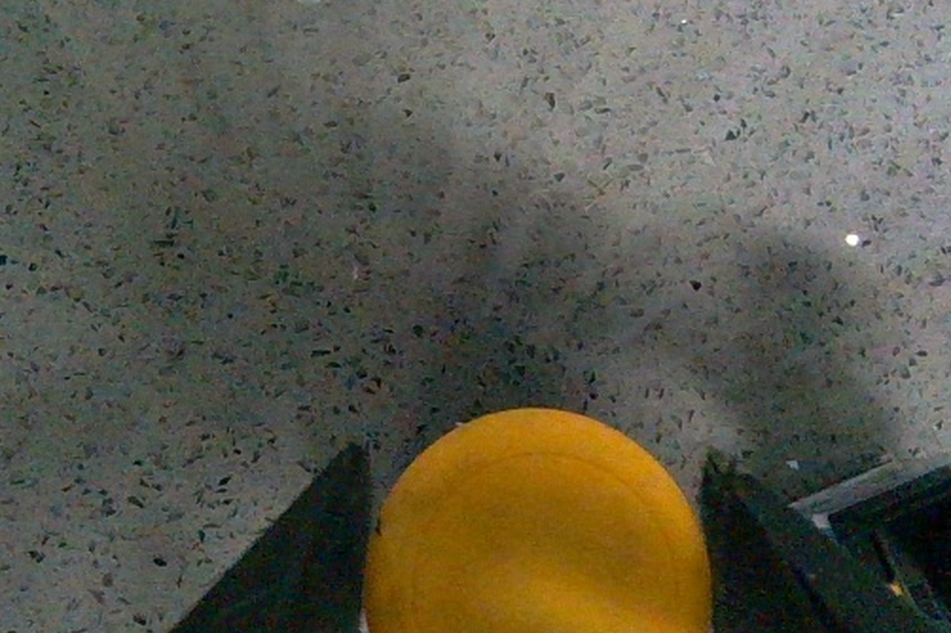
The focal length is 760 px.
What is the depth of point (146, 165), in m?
0.169
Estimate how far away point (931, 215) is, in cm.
18.0
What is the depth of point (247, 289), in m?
0.162
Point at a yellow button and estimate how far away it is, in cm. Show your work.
Position in the image: (540, 567)
Opposite edges: (366, 582), (709, 582)
Size in pixels = 709 - 366 = 343 px
Real size ≈ 3.8 cm
Depth = focal length * real size / size in pixels = 760 * 3.8 / 343 = 8.4 cm
